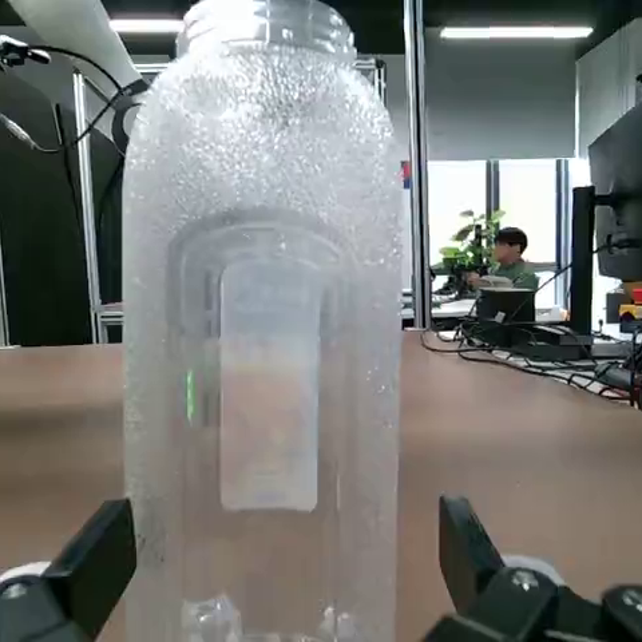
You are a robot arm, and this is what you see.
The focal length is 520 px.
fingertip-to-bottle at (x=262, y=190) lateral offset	0.007 m left
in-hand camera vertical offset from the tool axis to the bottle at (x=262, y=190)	0.091 m up
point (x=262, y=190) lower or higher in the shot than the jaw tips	higher
